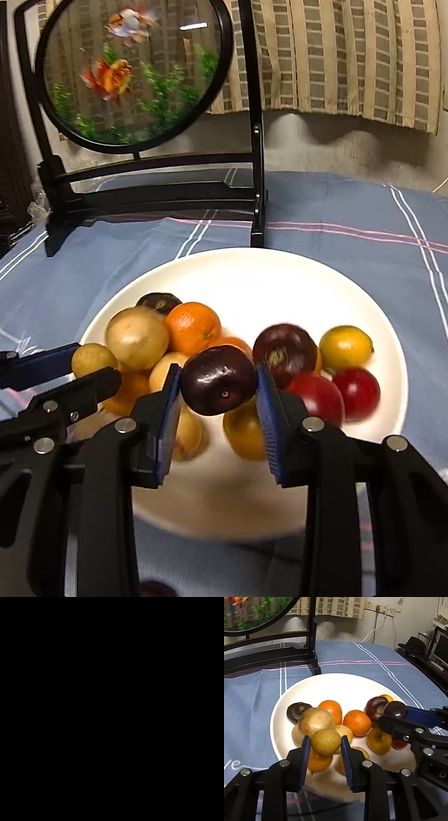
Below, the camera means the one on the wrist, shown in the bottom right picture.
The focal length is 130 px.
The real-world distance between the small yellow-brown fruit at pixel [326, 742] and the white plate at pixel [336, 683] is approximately 190 mm.
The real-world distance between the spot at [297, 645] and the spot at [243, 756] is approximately 446 mm.
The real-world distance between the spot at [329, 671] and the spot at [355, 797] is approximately 302 mm.
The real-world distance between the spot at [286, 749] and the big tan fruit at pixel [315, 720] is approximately 63 mm.
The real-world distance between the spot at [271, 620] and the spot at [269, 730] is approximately 255 mm.
